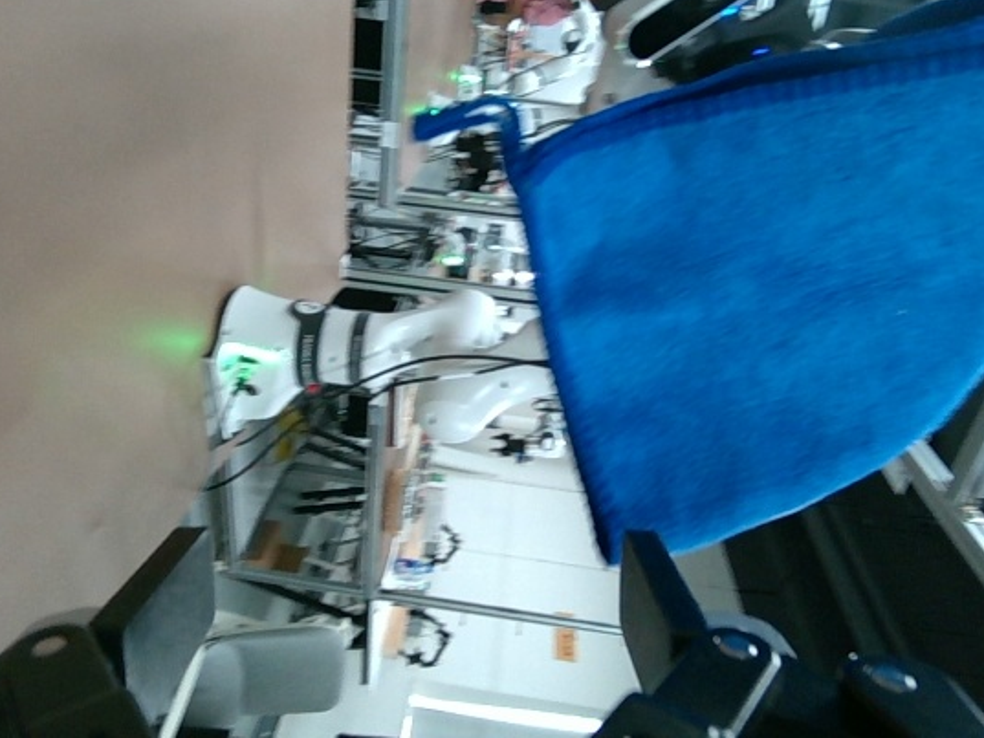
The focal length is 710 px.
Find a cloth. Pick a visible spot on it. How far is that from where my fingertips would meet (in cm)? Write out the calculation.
Where the fingertips would meet: pixel (417, 574), depth ~ 16.4 cm
Cloth: pixel (788, 248), depth ~ 18.8 cm
Ahead = object depth - fingertip depth = 18.8 - 16.4 = 2.4 cm
Right of the fingertips ~ 9.7 cm
Down from the fingertips ~ -7.8 cm
Distance = sqrt(ahead**2 + right**2 + down**2) = sqrt(2.4**2 + 9.7**2 + (-7.8)**2) = 12.7 cm
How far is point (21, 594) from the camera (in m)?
0.625
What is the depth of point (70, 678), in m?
0.101
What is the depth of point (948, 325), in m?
0.189
